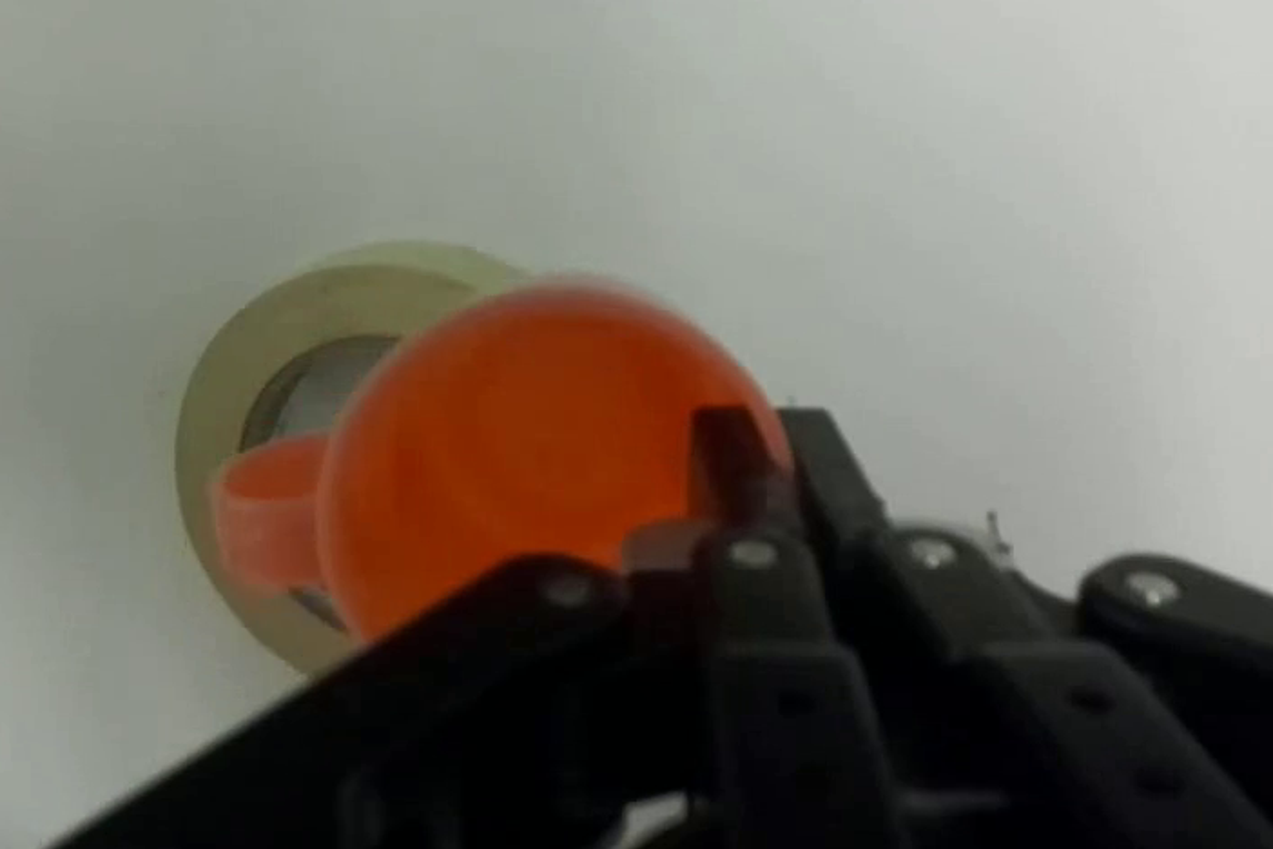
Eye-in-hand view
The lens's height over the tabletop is 12 in.
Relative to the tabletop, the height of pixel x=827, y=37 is 0 in.
